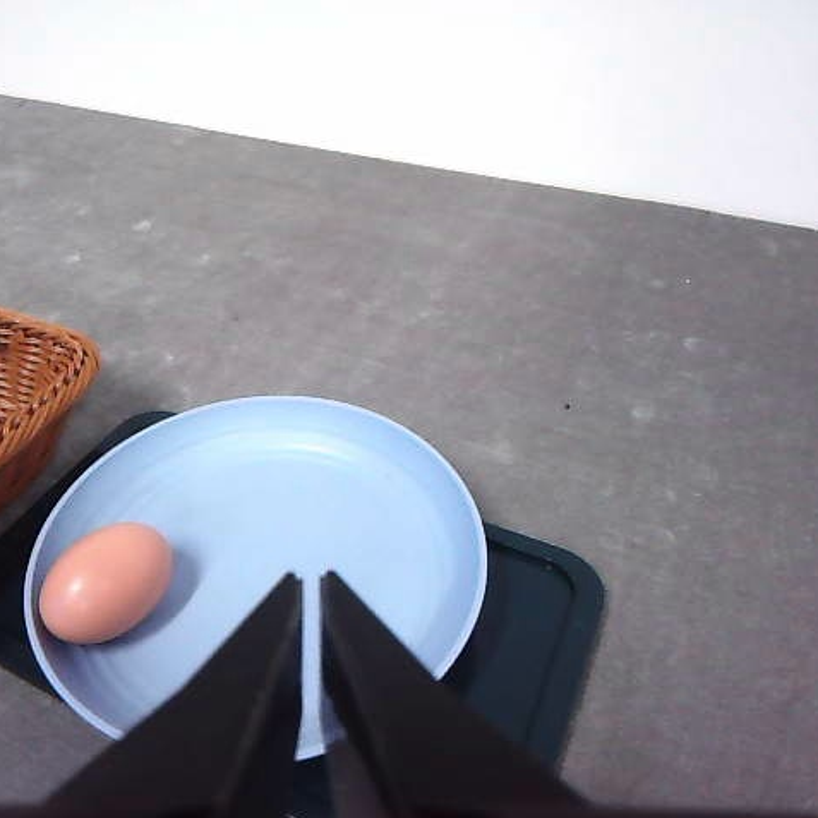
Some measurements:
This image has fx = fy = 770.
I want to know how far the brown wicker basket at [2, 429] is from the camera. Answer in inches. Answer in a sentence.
From where the picture was taken, the brown wicker basket at [2, 429] is about 14.0 inches away.

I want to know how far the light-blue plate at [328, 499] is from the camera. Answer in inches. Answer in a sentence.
From where the picture was taken, the light-blue plate at [328, 499] is about 15.2 inches away.

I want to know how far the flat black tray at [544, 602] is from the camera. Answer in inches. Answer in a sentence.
From where the picture was taken, the flat black tray at [544, 602] is about 13.6 inches away.

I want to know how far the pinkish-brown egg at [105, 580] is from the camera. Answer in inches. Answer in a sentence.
From where the picture was taken, the pinkish-brown egg at [105, 580] is about 12.2 inches away.

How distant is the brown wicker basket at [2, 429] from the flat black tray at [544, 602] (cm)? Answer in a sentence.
The vector from the flat black tray at [544, 602] to the brown wicker basket at [2, 429] has a length of 25.7 centimetres.

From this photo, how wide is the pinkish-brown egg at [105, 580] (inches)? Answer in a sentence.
The real-world width of the pinkish-brown egg at [105, 580] is close to 2.3 inches.

